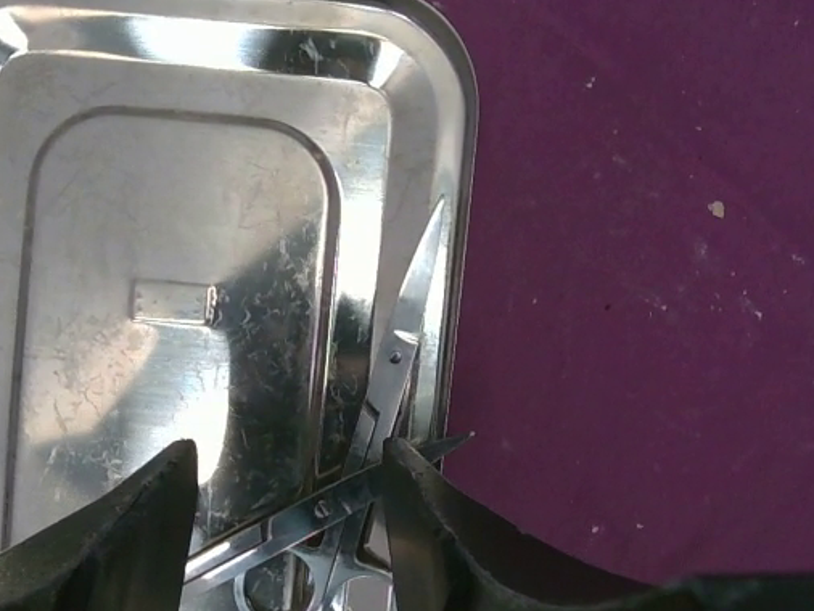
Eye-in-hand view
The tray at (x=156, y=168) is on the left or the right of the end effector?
Left
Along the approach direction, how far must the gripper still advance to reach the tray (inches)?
About 3.2 inches
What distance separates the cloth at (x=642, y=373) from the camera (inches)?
About 7.2 inches
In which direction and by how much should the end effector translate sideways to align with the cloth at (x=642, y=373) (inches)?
Right: 4.0 inches
